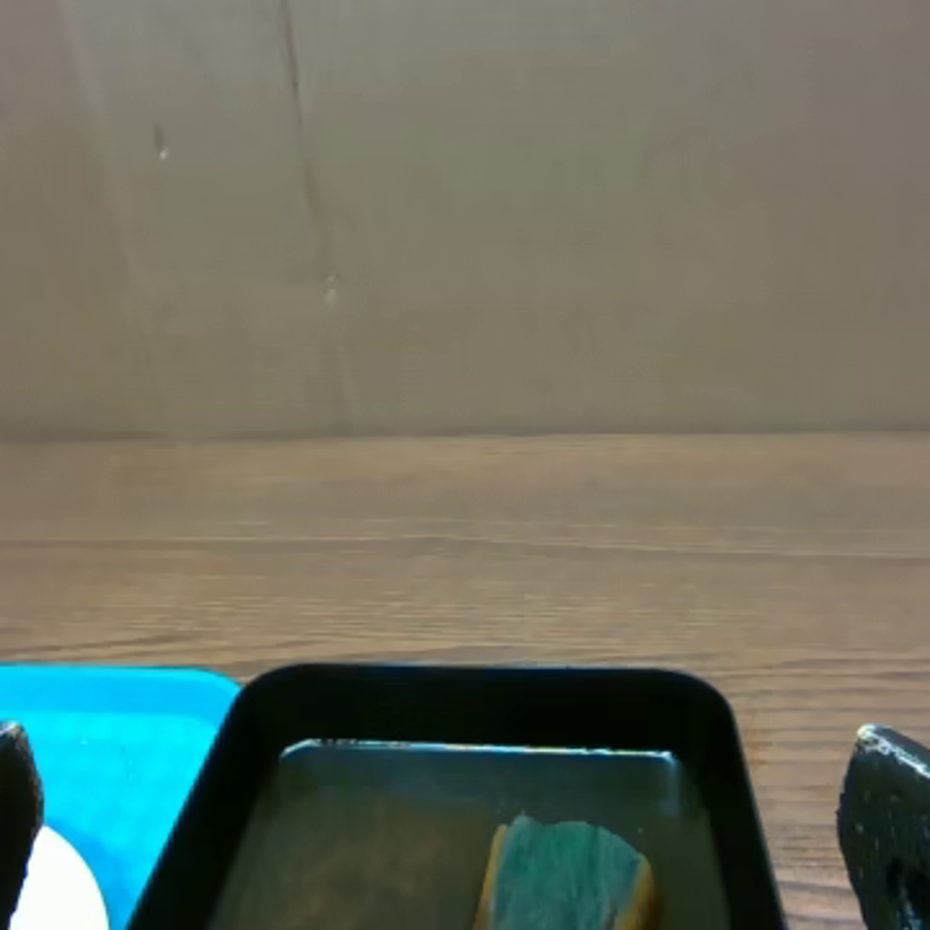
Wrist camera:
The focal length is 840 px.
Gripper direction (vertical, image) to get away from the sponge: up.
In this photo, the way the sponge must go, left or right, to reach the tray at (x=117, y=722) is left.
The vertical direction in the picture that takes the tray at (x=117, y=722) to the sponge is down.
